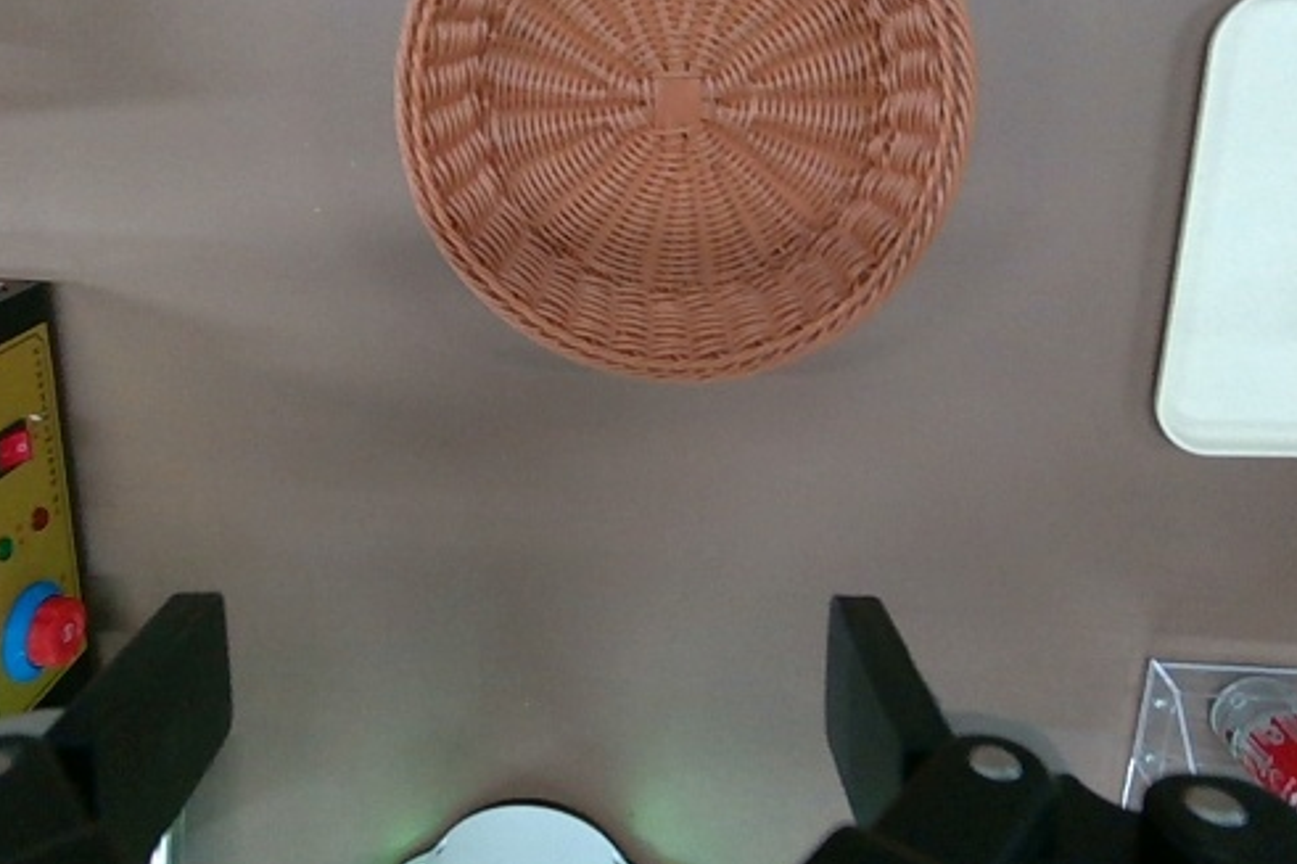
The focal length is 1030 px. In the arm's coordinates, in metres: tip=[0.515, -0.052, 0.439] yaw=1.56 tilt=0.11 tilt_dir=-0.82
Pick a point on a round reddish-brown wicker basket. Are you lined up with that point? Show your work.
Round reddish-brown wicker basket: at (690, 56)
Spot straight below the gripper: (645, 193)
Offset right in the image: about 0.024 m
Offset up in the image: about 0.075 m
Image right, in the arm's axes = (cos(yaw), sin(yaw)) = (cos(1.56), sin(1.56)) = (0.011, 1.000)
Image up, in the arm's axes = (-sin(yaw), cos(yaw)) = (-1.000, 0.011)
Move = offset right * image right + offset up * image up = 0.024 * (0.011, 1.000) + 0.075 * (-1.000, 0.011) = (-0.075, 0.025) m
Goal = tip + move = (0.515, -0.052) + (-0.075, 0.025) = (0.440, -0.027) m
Length of the move = sqrt((-0.075)^2 + 0.025^2) = 0.079 m
Lined up (within 0.02 m)? 0.079 >= 0.02, so no
